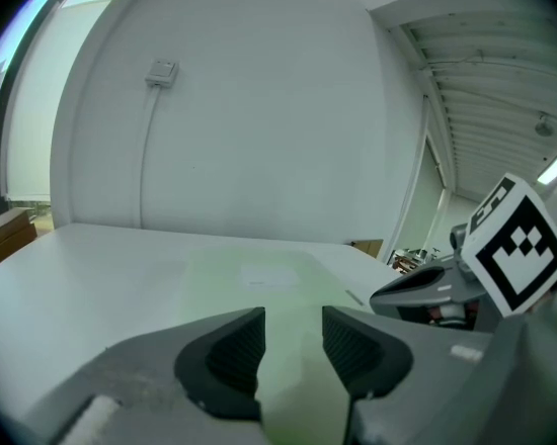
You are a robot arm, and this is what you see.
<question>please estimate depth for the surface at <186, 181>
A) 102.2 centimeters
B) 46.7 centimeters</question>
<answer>B</answer>
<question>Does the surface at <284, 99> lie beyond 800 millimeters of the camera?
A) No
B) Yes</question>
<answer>A</answer>
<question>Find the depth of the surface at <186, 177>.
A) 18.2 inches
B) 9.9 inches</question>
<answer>A</answer>
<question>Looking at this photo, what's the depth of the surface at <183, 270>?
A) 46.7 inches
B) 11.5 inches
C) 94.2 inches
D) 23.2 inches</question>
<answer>B</answer>
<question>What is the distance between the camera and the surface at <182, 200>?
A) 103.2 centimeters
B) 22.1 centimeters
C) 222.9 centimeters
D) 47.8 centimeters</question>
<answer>D</answer>
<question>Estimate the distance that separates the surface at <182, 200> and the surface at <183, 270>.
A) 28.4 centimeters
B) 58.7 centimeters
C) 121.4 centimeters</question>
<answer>A</answer>
